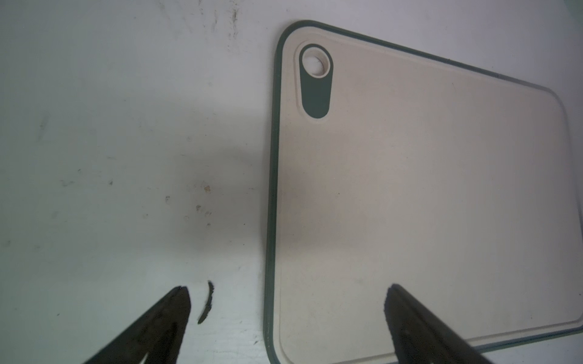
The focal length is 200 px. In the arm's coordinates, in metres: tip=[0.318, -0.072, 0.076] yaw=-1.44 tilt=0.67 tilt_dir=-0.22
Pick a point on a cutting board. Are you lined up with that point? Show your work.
Cutting board: at (424, 190)
Going straight down, the gripper lands at: (267, 263)
Offset right in the picture ≈ 0.153 m
Offset up in the picture ≈ 0.054 m
Picture right, in the arm's axes = (cos(yaw), sin(yaw)) = (cos(-1.44), sin(-1.44)) = (0.130, -0.991)
Picture up, in the arm's axes = (-sin(yaw), cos(yaw)) = (0.991, 0.130)
Move = offset right × picture right + offset up × picture up = 0.153 × (0.130, -0.991) + 0.054 × (0.991, 0.130) = (0.073, -0.145) m
New position = tip + move = (0.318, -0.072) + (0.073, -0.145) = (0.391, -0.217) m
Length of the move = √(0.073² + (-0.145)²) = 0.162 m
Lined up (within 0.02 m)? 0.162 ≥ 0.02, so no
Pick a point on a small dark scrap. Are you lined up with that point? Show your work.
Small dark scrap: at (211, 287)
Going straight down, the gripper lands at: (267, 263)
Offset right in the picture ≈ -0.040 m
Offset up in the picture ≈ -0.014 m
Picture right, in the arm's axes = (cos(yaw), sin(yaw)) = (cos(-1.44), sin(-1.44)) = (0.130, -0.991)
Picture up, in the arm's axes = (-sin(yaw), cos(yaw)) = (0.991, 0.130)
Move = offset right × picture right + offset up × picture up = -0.040 × (0.130, -0.991) + (-0.014) × (0.991, 0.130) = (-0.019, 0.038) m
New position = tip + move = (0.318, -0.072) + (-0.019, 0.038) = (0.299, -0.034) m
Length of the move = √((-0.019)² + 0.038²) = 0.042 m
Lined up (within 0.02 m)? 0.042 ≥ 0.02, so no
